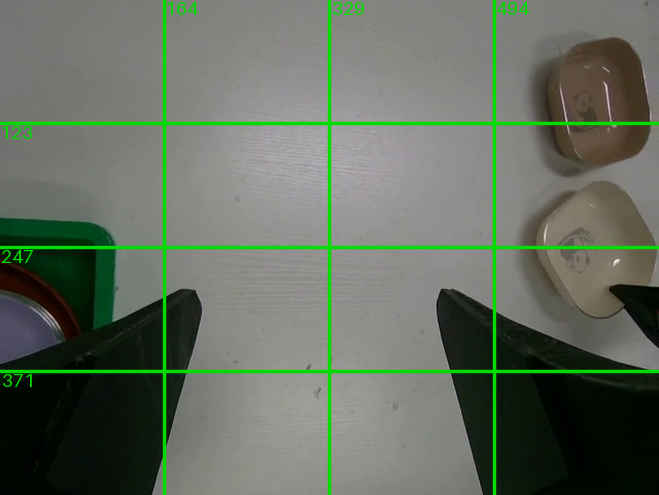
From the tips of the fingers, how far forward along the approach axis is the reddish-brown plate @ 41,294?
About 0.081 m
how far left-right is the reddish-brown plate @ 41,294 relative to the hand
Left 0.209 m
